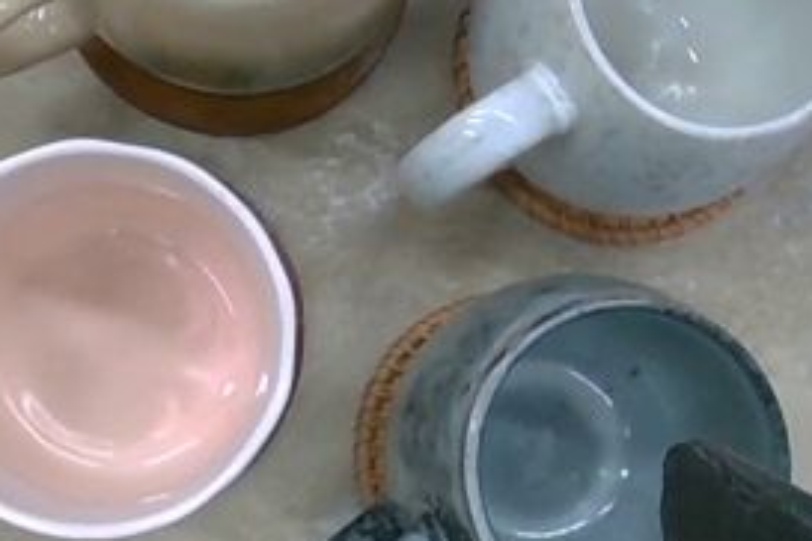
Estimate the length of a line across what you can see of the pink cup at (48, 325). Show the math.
Physical span ≈ 8.5 cm
Edges: (30, 529), (65, 141)
Span in the image = √((65 − 30)² + (529 − 141)²) = 390 px
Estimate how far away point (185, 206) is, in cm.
28.3
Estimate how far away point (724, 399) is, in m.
0.294
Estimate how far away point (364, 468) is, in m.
0.353
